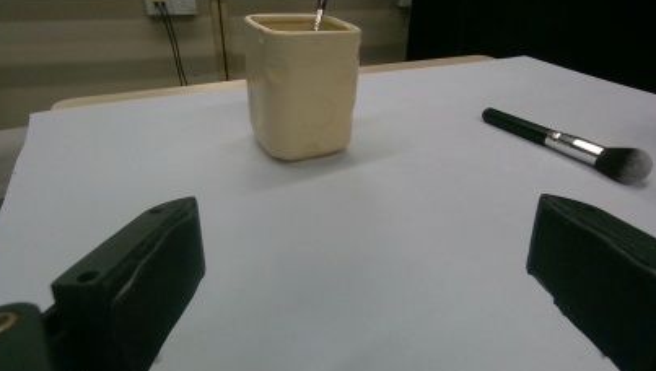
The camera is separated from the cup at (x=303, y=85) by 0.273 m.
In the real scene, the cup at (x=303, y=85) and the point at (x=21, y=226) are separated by 0.215 m, point to point.
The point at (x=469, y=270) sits 0.219 m from the camera.
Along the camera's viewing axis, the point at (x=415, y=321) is 0.187 m out.
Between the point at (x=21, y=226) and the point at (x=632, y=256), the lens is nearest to the point at (x=632, y=256).
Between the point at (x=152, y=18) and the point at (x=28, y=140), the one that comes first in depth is the point at (x=28, y=140).
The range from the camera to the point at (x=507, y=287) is 0.209 m.
